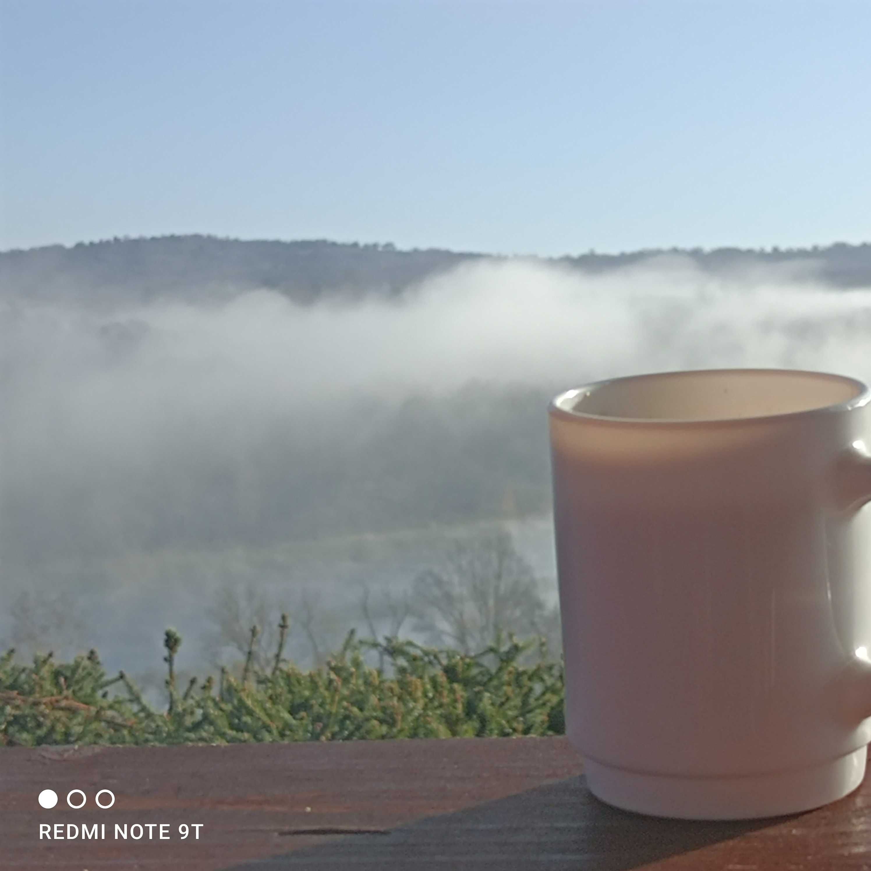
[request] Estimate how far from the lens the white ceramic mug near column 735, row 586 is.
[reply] 0.402 metres
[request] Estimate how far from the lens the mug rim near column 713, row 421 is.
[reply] 0.399 metres
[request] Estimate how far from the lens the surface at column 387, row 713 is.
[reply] 0.574 metres
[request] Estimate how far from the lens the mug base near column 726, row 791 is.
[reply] 0.417 metres
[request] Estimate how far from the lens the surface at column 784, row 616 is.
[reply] 0.406 metres
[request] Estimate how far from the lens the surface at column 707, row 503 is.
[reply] 0.400 metres
